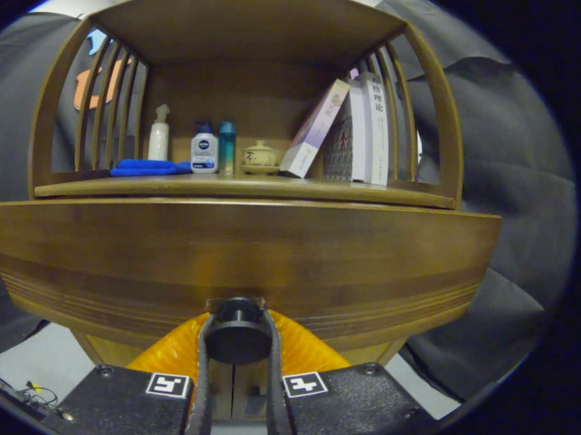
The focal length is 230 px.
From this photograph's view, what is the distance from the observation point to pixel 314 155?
14.71 inches

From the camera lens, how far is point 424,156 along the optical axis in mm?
865

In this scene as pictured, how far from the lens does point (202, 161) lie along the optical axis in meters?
0.465

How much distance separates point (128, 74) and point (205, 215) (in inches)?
19.81

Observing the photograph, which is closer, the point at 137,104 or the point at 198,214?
the point at 198,214

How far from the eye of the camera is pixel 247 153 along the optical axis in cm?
45.0

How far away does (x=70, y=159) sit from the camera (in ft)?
1.994

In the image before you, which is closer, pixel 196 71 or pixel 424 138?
pixel 196 71

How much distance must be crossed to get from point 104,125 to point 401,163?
0.566 m

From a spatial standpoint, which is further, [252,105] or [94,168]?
[252,105]

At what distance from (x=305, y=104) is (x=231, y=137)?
215mm

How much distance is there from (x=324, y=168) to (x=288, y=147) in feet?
0.341

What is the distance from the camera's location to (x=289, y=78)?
489 millimetres

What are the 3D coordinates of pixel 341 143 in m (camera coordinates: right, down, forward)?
(0.112, -0.173, 0.442)

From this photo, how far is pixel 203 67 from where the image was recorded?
1.431ft

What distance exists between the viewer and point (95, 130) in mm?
260

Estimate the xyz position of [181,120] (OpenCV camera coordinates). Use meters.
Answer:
(-0.250, -0.280, 0.464)

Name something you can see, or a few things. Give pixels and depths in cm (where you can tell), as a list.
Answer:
- wooden countertop (242, 187)
- white pump bottle (159, 134): 41.9 cm
- drawer (235, 260)
- teal bottle (226, 147): 48.4 cm
- folded blue cloth (147, 168): 34.7 cm
